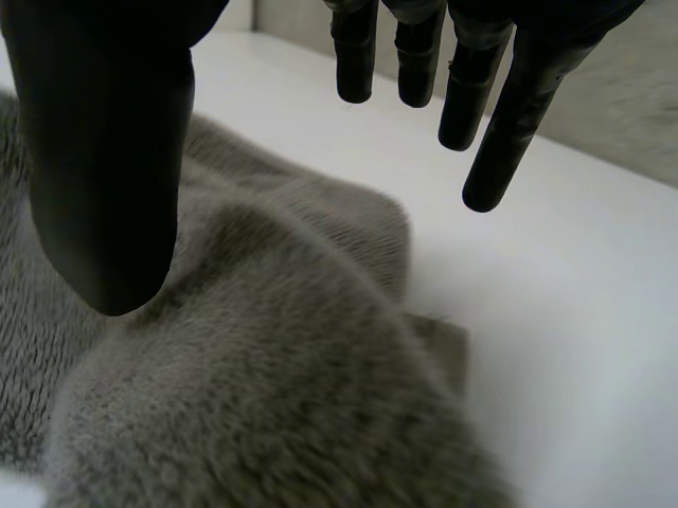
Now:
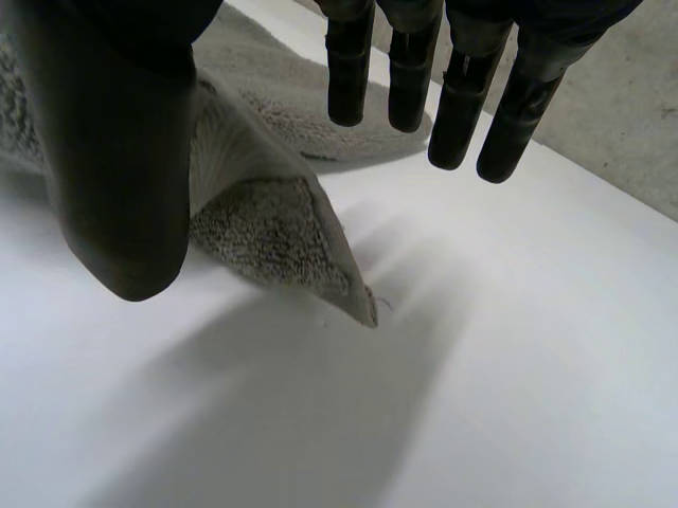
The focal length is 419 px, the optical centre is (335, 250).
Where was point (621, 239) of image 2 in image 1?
out of view
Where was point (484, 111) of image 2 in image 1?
[635, 174]
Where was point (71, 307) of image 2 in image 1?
out of view
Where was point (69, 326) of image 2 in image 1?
out of view
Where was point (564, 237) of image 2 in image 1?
out of view
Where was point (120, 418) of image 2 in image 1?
out of view
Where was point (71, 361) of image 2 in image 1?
out of view
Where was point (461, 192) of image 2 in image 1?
[630, 319]
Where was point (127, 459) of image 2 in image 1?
out of view
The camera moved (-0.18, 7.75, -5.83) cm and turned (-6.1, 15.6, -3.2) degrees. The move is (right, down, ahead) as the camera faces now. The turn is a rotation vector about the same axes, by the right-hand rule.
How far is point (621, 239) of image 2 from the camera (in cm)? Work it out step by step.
Match in image 1: out of view, so can't triangulate
Depth ~ 43.1 cm
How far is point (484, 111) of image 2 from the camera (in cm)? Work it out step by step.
Match in image 1: (635, 174)
Lens distortion: small
Without the rotation = (635, 174) rotated by (6.1, -15.6, 3.2) degrees = (496, 153)
Disparity in y = 153 - 111 = 42 px
Pixels from centre = 153 - 250 = -97 px
Depth = (focal length * move down - pixels from centre * move ahead) / disparity = (419 * 7.75 - (-97) * (-5.83)) / 42 = (3247.25 - 565.51) / 42 = 2681.74 / 42 = 63.9 cm
